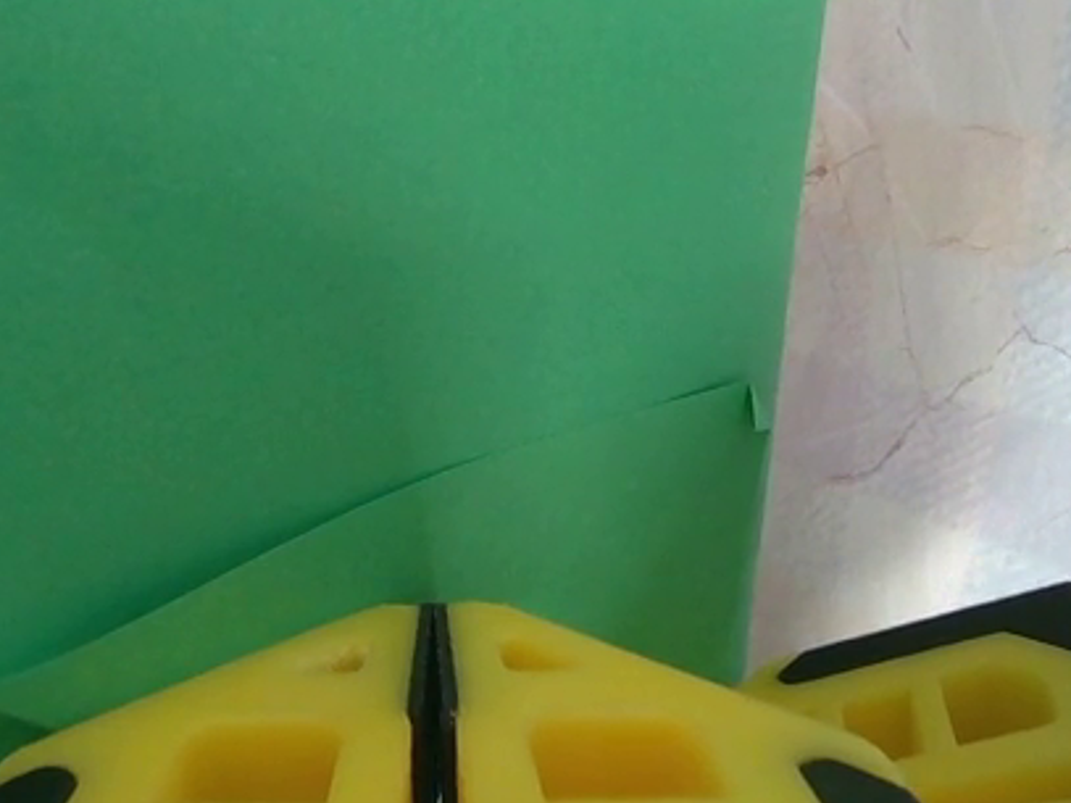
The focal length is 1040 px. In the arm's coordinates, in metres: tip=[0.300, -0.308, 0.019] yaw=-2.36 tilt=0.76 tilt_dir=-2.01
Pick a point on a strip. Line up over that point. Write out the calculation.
Strip: pixel (332, 156)
Spot straight below the gripper: (417, 646)
Error right in the picture: about -0.009 m
Error up in the picture: about 0.045 m
Picture right, in the arm's axes = (cos(yaw), sin(yaw)) = (cos(-2.36), sin(-2.36)) = (-0.710, -0.704)
Picture up, in the arm's axes = (-sin(yaw), cos(yaw)) = (0.704, -0.710)
Move = error right * picture right + error up * picture up = -0.009 * (-0.710, -0.704) + 0.045 * (0.704, -0.710) = (0.038, -0.026) m
Target = tip + move = (0.300, -0.308) + (0.038, -0.026) = (0.338, -0.334) m
Length of the move = sqrt(0.038^2 + (-0.026)^2) = 0.046 m
Lined up before the move (within 0.02 m)? 0.046 >= 0.02, so no
